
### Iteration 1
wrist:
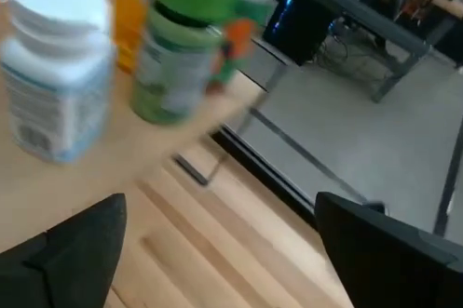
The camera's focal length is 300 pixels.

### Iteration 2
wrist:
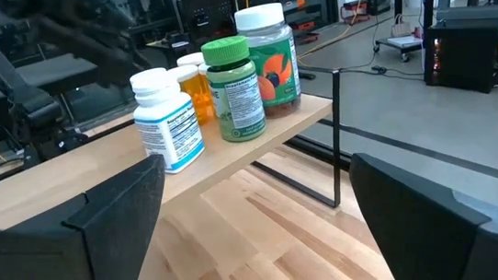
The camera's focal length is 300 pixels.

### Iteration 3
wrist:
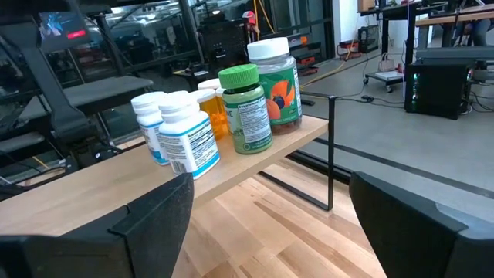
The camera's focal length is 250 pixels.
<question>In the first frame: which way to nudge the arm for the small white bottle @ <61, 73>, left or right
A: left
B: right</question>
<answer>A: left</answer>
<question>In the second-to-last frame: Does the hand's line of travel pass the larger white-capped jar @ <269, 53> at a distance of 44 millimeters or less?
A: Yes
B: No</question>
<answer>A: Yes</answer>
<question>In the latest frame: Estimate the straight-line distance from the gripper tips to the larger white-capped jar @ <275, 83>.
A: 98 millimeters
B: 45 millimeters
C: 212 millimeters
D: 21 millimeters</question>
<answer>C: 212 millimeters</answer>
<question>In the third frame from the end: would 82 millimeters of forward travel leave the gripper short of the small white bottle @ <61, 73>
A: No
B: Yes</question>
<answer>A: No</answer>
